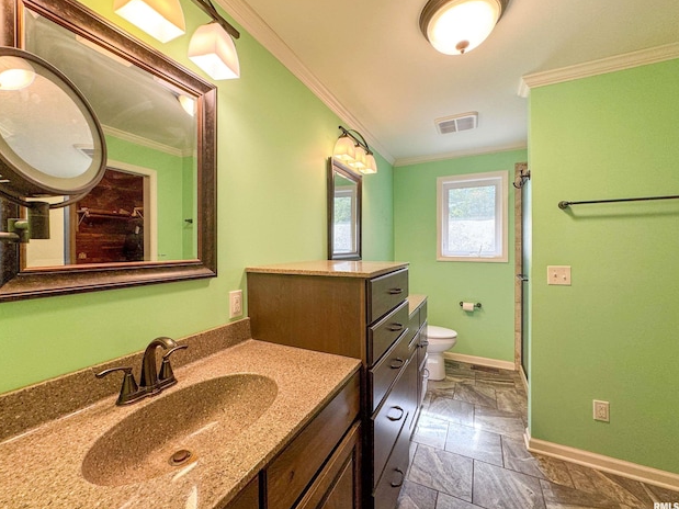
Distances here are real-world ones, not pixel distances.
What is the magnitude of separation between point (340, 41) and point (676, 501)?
9.62 ft

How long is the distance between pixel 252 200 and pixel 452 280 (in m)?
2.62

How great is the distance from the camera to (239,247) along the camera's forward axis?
1242mm

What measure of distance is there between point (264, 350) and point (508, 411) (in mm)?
2148

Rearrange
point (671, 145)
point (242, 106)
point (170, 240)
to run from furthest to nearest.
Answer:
point (671, 145) > point (242, 106) > point (170, 240)

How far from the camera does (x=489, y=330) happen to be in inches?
119

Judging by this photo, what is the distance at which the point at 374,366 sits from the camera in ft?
3.57

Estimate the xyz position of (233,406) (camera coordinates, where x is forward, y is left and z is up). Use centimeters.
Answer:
(91, 35, -50)

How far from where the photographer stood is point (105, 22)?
0.78 m

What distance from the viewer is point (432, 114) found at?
223 cm

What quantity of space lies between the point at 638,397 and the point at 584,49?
1.97 m

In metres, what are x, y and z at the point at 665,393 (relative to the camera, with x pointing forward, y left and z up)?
(1.53, -1.80, -0.77)

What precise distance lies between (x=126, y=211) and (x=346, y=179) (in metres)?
1.59

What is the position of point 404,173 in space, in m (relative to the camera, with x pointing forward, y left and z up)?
(3.41, -0.81, 1.01)

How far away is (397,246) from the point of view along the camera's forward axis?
347cm

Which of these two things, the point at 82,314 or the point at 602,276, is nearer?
the point at 82,314

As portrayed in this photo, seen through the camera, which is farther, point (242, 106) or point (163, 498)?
point (242, 106)

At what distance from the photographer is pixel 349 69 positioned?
5.39 ft

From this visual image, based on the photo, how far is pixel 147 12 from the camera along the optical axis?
0.74 metres

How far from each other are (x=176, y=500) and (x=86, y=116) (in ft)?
2.79

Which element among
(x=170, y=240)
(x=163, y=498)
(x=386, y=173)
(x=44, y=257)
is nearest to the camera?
(x=163, y=498)

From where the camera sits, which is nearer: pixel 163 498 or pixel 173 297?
pixel 163 498

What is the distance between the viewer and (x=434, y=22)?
121 centimetres
